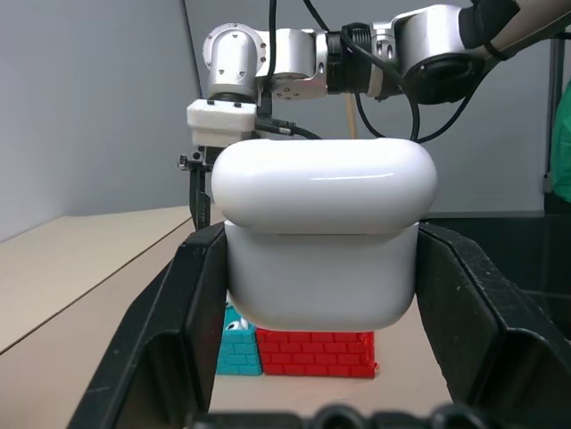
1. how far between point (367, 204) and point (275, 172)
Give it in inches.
Point (367, 204) and point (275, 172) are 0.8 in apart.
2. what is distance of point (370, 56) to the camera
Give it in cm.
Point (370, 56) sits 34.2 cm from the camera.
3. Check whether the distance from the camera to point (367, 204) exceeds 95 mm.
No
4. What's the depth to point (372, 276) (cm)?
The distance between the lens and point (372, 276) is 8.6 cm.
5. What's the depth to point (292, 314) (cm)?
In camera coordinates, point (292, 314) has a depth of 9.1 cm.
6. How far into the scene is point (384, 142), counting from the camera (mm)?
From the viewpoint of this photo, point (384, 142) is 77 mm away.
